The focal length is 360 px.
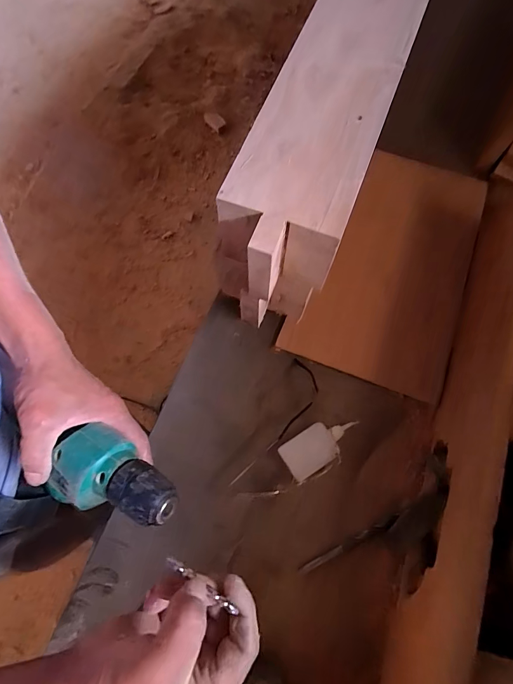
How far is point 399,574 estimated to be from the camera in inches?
15.75

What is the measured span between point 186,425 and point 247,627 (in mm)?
231

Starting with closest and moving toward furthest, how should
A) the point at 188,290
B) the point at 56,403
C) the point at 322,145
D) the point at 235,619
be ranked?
the point at 235,619, the point at 322,145, the point at 56,403, the point at 188,290

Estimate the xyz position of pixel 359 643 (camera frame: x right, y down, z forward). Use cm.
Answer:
(10.8, 31.7, 37.8)

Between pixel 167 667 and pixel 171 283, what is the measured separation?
1317 millimetres

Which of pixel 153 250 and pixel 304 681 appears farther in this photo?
pixel 153 250

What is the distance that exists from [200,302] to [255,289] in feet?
3.63

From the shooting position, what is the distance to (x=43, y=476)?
31.3 cm

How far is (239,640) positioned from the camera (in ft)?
0.80

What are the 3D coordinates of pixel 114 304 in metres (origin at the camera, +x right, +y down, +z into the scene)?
(-0.546, -0.143, 1.382)

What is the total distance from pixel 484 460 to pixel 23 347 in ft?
1.47

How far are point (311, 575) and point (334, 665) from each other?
81mm

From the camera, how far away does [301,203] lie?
263mm

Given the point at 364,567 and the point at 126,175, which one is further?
the point at 126,175

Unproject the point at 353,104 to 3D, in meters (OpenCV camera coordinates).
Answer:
(0.078, -0.192, 0.290)

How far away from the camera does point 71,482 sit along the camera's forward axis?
29.8 centimetres

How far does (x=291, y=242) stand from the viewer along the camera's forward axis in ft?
0.90

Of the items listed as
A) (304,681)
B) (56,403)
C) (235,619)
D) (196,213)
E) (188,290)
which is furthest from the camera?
(196,213)

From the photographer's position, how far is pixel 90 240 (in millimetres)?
1494

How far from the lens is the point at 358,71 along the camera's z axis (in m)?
0.30

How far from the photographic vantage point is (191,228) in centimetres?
153.9

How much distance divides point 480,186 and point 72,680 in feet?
2.42
